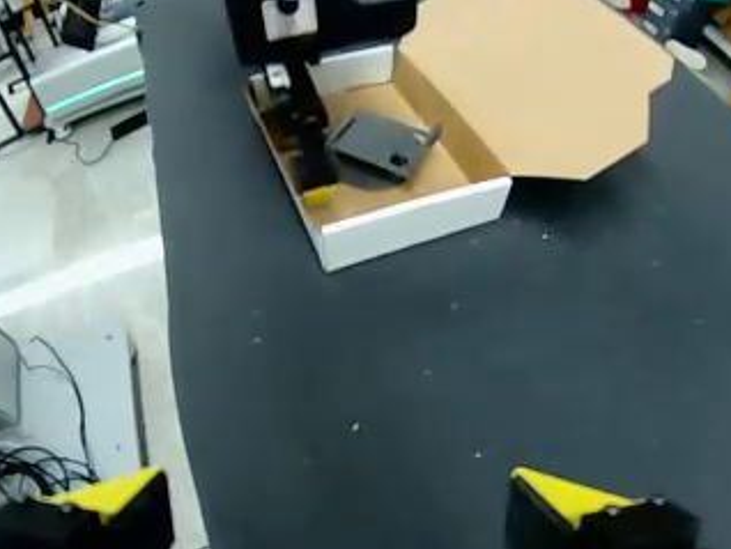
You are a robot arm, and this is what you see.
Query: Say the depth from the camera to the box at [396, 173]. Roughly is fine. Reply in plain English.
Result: The distance between the lens and the box at [396, 173] is 36 cm.
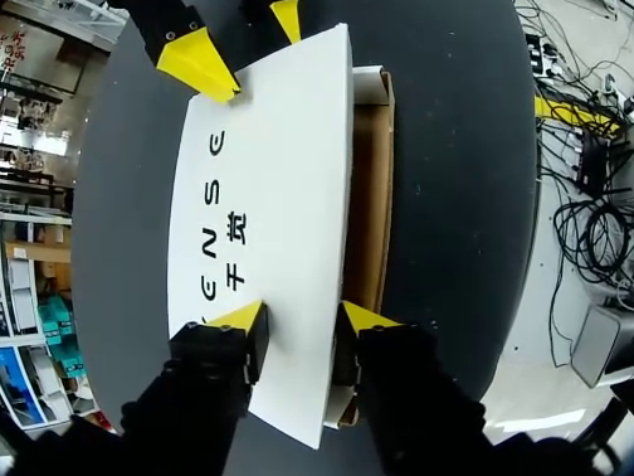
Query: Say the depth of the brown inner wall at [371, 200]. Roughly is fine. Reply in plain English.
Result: The distance between the lens and the brown inner wall at [371, 200] is 15 cm.
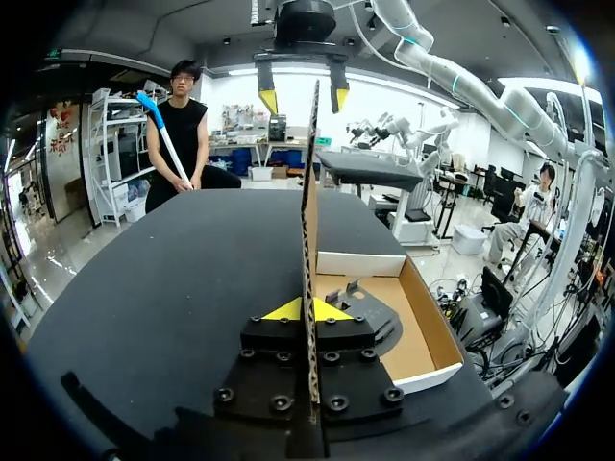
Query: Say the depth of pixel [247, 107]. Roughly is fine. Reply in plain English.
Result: The distance between the lens and pixel [247, 107] is 413 cm.
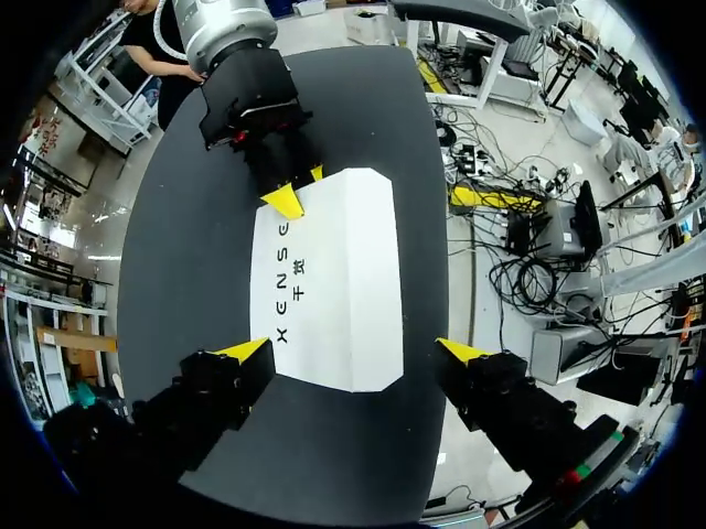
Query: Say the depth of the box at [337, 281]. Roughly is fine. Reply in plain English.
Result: The distance between the lens and the box at [337, 281] is 18 cm.
